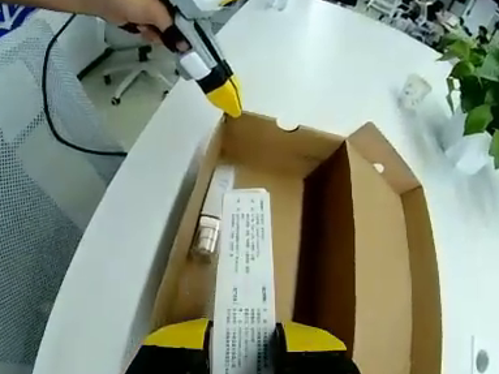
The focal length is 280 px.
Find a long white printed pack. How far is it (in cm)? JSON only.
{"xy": [246, 282], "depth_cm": 11.3}
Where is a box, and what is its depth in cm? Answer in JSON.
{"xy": [323, 236], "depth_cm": 30.1}
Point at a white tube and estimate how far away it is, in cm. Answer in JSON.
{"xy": [210, 213], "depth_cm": 29.5}
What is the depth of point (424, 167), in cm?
47.1
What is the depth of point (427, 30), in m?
3.636
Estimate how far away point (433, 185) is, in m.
0.445
